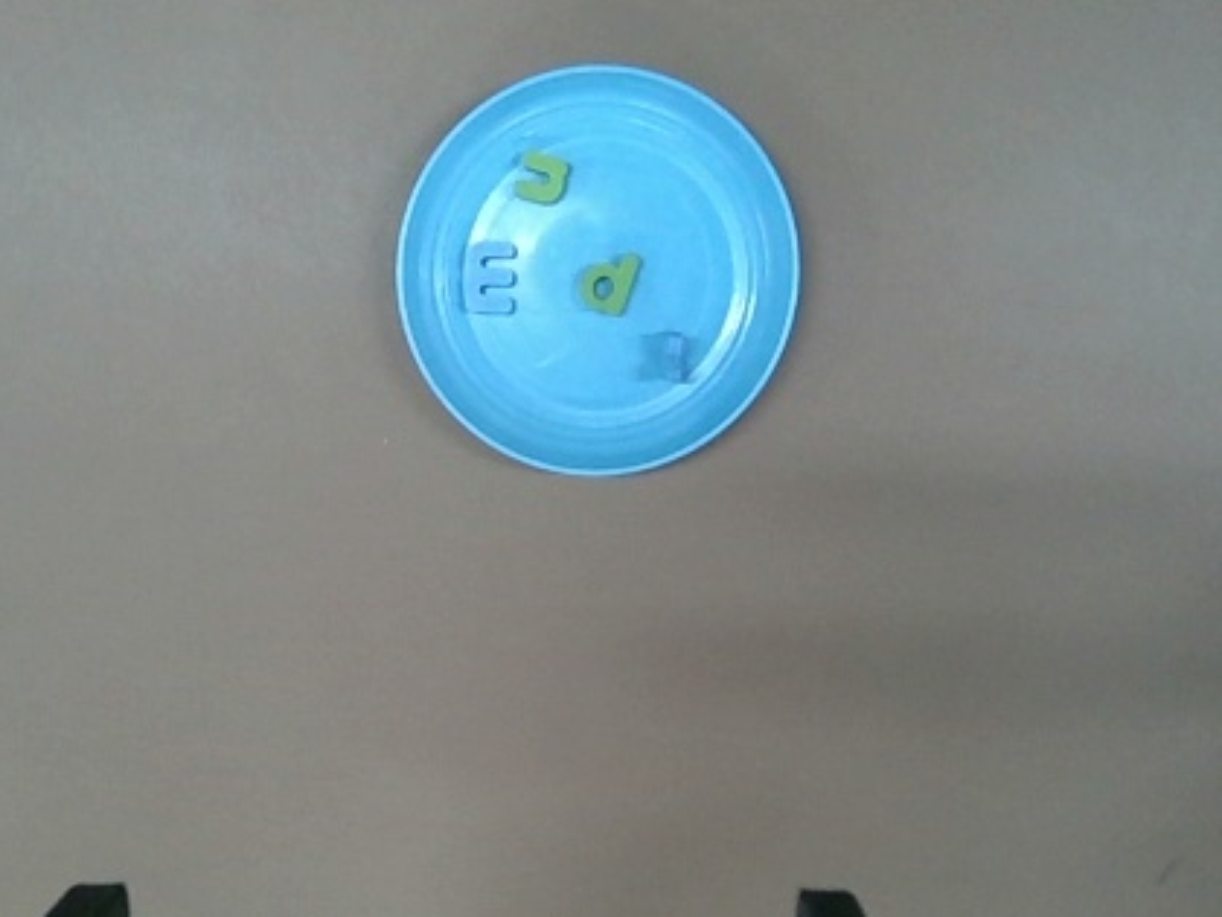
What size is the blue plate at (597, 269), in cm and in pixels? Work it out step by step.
Physical span ≈ 19.9 cm
Edge pixels: (597, 68), (597, 473)
Span in the image = 473 - 68 = 405 px
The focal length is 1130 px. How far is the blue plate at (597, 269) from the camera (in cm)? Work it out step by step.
Depth = focal length · physical span / span in the image = 1130 · 19.9 / 405 = 55.5 cm
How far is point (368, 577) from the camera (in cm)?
62.0
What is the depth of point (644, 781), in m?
0.635
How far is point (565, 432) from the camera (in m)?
0.590
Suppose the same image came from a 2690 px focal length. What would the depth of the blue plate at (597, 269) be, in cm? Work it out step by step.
Depth = focal length · physical span / span in the image = 2690 · 19.9 / 405 = 132.2 cm
